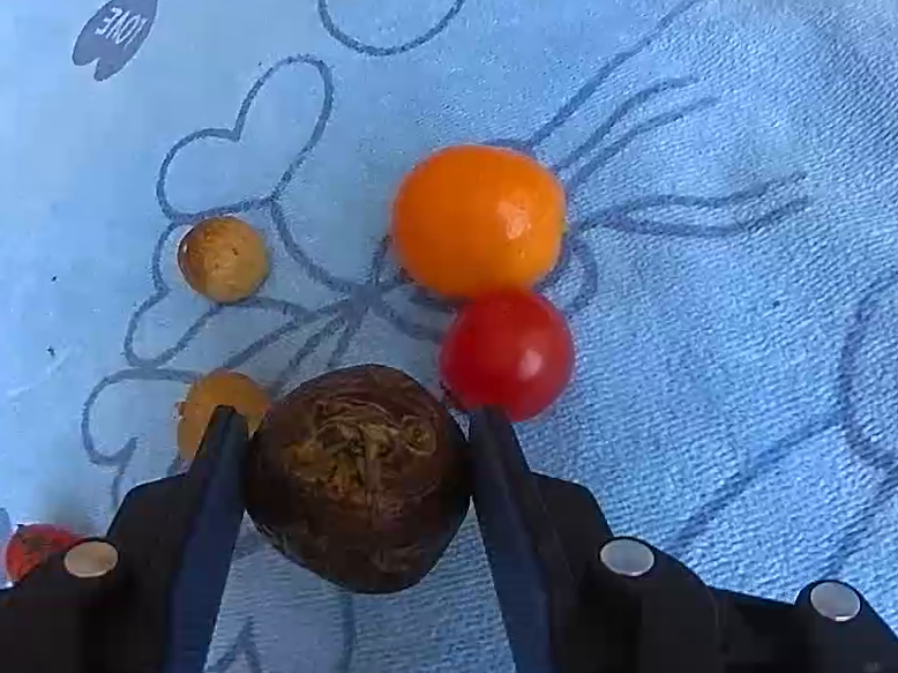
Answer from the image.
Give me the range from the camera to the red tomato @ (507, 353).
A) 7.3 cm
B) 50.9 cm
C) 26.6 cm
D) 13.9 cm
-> D)
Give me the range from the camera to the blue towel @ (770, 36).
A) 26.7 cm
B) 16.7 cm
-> B)
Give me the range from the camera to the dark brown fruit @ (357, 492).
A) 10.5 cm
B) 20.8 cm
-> A)
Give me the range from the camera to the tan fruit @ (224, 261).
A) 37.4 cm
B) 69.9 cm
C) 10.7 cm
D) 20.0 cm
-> D)
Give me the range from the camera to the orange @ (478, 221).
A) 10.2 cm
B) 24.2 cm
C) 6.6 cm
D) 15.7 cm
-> D)
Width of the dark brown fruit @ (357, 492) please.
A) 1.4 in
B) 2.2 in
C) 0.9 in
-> A)
